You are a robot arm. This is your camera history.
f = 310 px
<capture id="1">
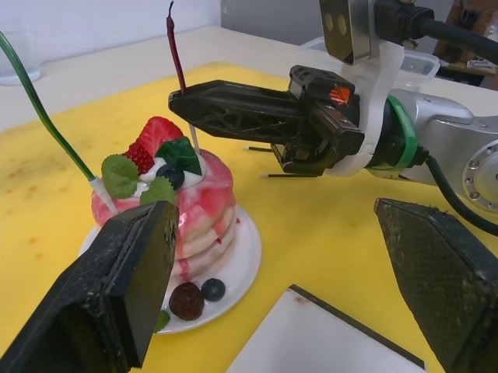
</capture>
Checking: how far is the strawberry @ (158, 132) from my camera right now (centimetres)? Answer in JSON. {"value_cm": 18.0}
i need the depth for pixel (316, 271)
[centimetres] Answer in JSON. {"value_cm": 21.7}
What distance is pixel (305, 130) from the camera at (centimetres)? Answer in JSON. {"value_cm": 17.9}
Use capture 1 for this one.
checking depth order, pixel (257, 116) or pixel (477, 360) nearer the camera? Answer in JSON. {"value": "pixel (477, 360)"}
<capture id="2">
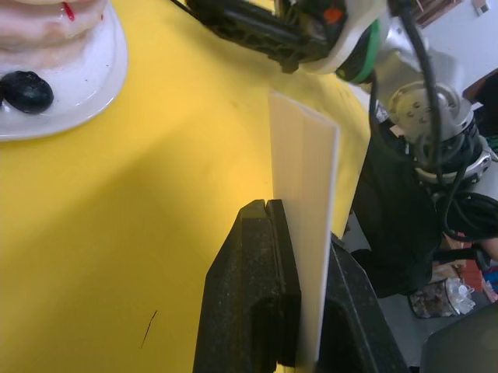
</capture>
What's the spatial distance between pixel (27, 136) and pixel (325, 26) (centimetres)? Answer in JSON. {"value_cm": 17.8}
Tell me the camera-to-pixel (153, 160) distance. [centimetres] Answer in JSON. {"value_cm": 14.4}
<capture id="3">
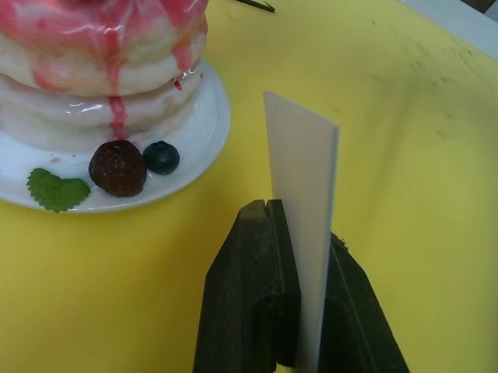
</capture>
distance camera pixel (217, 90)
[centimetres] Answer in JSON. {"value_cm": 15.1}
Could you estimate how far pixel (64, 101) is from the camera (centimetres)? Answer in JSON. {"value_cm": 9.0}
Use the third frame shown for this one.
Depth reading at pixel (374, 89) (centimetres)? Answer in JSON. {"value_cm": 23.1}
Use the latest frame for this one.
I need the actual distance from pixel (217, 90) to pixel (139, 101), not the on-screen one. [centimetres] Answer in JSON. {"value_cm": 5.9}
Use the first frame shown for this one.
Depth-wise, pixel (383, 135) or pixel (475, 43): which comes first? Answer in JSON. {"value": "pixel (475, 43)"}
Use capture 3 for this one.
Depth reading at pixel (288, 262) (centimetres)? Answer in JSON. {"value_cm": 6.5}
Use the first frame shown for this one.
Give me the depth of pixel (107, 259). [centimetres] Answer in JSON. {"value_cm": 6.5}
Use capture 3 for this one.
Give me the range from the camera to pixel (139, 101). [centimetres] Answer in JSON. {"value_cm": 9.9}
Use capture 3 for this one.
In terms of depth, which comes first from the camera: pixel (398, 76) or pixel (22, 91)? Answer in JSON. {"value": "pixel (22, 91)"}
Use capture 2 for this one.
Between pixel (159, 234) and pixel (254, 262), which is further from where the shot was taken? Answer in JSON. {"value": "pixel (159, 234)"}
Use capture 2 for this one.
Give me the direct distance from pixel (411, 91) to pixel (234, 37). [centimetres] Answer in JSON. {"value_cm": 14.8}
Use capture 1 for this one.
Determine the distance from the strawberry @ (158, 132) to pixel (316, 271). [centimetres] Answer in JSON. {"value_cm": 14.1}
